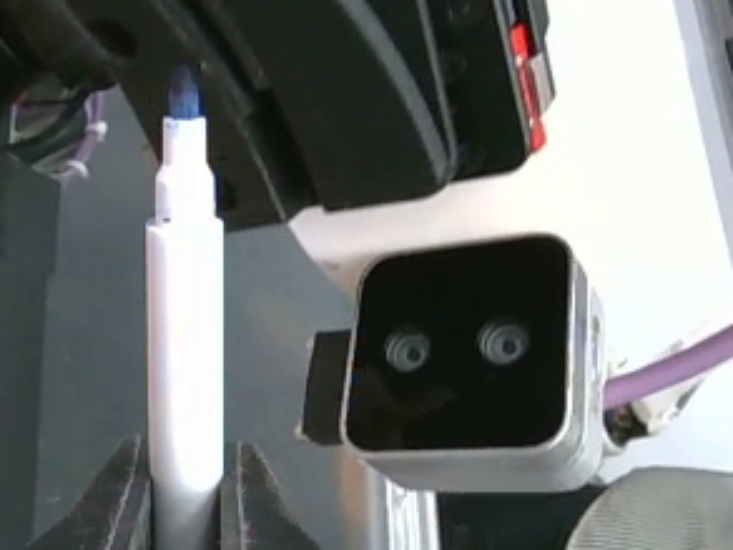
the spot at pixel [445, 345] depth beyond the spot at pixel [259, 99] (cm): 2.5
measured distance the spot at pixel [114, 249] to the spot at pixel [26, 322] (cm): 9.9
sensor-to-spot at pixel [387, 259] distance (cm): 19.4
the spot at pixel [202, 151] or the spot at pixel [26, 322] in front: spot at pixel [202, 151]
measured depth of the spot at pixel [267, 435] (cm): 72.7
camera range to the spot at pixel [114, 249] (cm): 64.1
